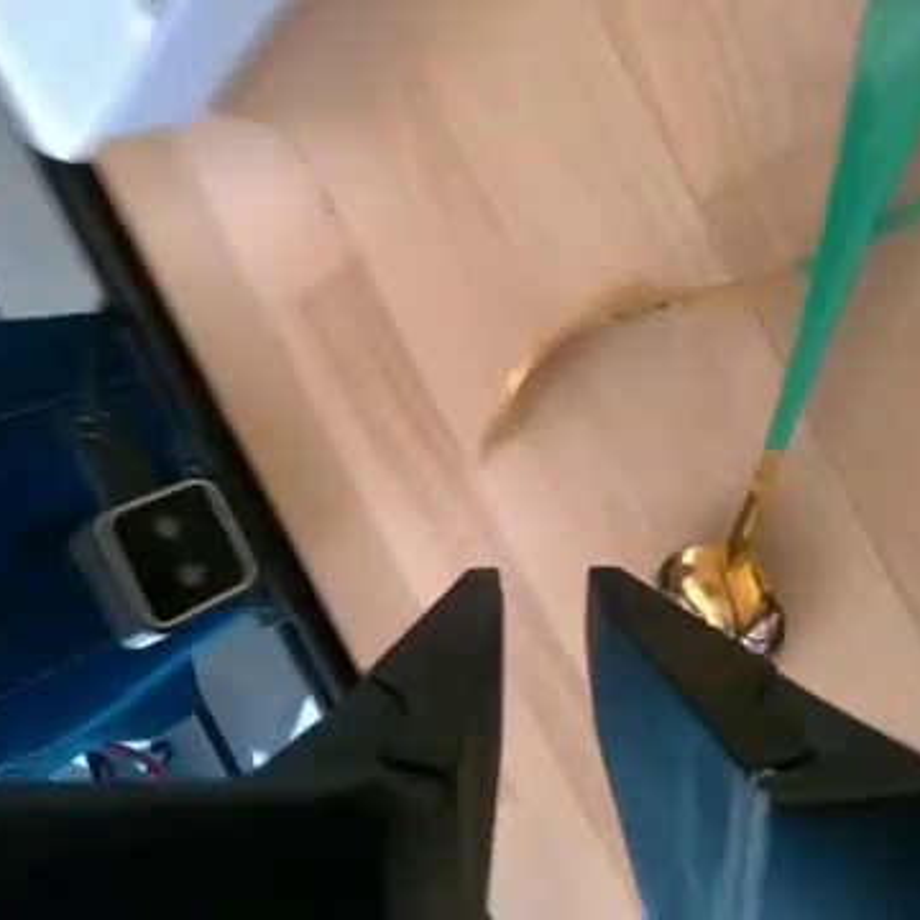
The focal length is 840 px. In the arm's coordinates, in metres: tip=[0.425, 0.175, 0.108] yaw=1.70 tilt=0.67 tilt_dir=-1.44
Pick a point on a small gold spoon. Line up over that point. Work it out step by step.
Small gold spoon: pixel (783, 407)
Where the gripper would land: (805, 417)
Error right in the image ≈ -0.005 m
Error up in the image ≈ 0.001 m
Image right, in the arm's axes = (cos(yaw), sin(yaw)) = (cos(1.70), sin(1.70)) = (-0.129, 0.992)
Image up, in the arm's axes = (-sin(yaw), cos(yaw)) = (-0.992, -0.129)
Move = error right · image right + error up · image up = -0.005 · (-0.129, 0.992) + 0.001 · (-0.992, -0.129) = (0.000, -0.005) m
Goal = tip + move = (0.425, 0.175) + (0.000, -0.005) = (0.425, 0.170) m
Distance to move = √(0.000² + (-0.005)²) = 0.005 m
Lined up already (within 0.02 m)? 0.005 < 0.02, so yes
